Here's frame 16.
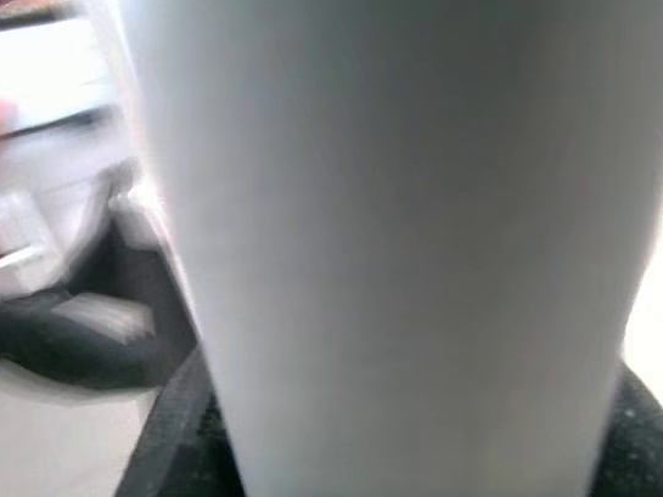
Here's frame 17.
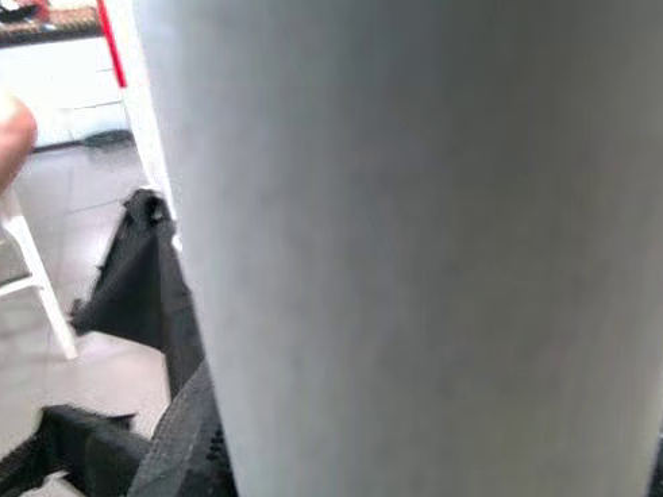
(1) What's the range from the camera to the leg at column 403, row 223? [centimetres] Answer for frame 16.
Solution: 4.5
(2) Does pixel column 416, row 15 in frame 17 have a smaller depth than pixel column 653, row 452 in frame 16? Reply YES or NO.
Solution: YES
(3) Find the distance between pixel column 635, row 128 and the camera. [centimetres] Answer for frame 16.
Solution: 4.5
